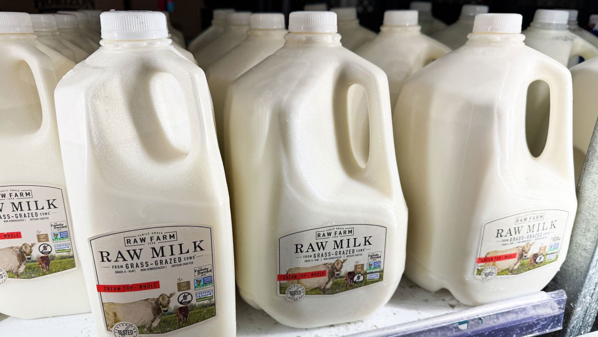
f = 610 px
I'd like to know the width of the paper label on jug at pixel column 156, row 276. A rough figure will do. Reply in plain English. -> The paper label on jug at pixel column 156, row 276 is approximately 77 millimetres in width.
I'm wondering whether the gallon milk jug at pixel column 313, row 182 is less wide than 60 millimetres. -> No.
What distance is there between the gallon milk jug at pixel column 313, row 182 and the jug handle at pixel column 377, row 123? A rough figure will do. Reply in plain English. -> From the gallon milk jug at pixel column 313, row 182 to the jug handle at pixel column 377, row 123 it is 67 millimetres.
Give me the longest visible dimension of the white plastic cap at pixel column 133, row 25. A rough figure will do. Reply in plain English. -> A ruler laid along the white plastic cap at pixel column 133, row 25 would read about 43 millimetres.
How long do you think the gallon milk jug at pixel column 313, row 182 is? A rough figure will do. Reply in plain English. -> In real life, the gallon milk jug at pixel column 313, row 182 is about 237 millimetres long.
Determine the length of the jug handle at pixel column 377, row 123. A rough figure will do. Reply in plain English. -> The actual length of the jug handle at pixel column 377, row 123 is close to 93 millimetres.
